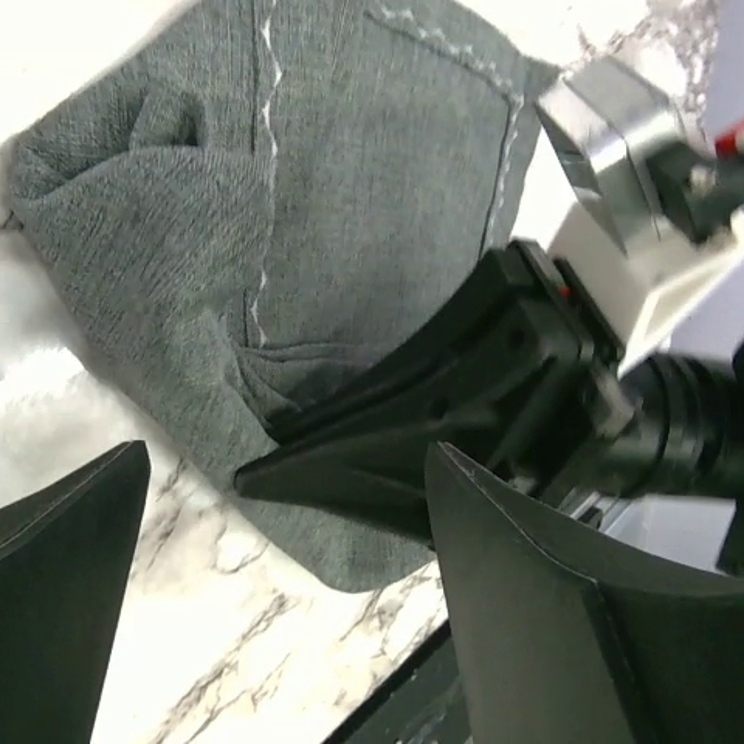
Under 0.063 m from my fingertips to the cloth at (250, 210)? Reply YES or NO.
NO
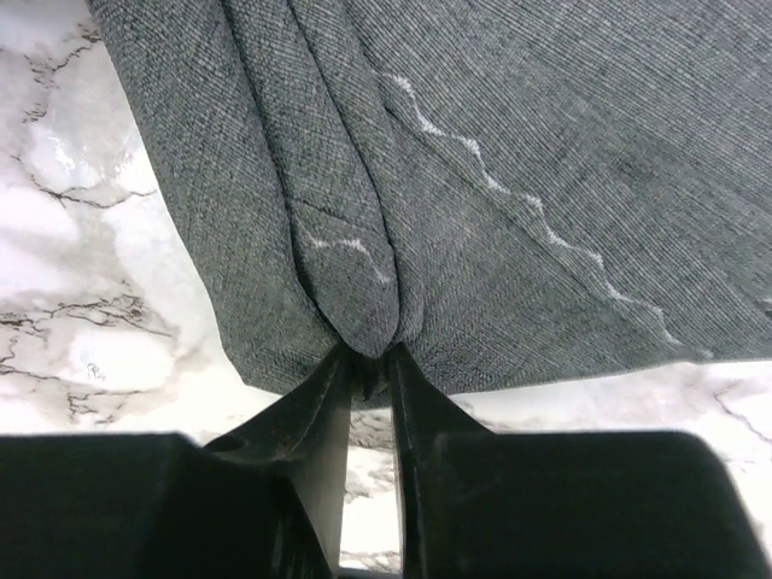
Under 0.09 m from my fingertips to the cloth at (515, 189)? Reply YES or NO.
YES
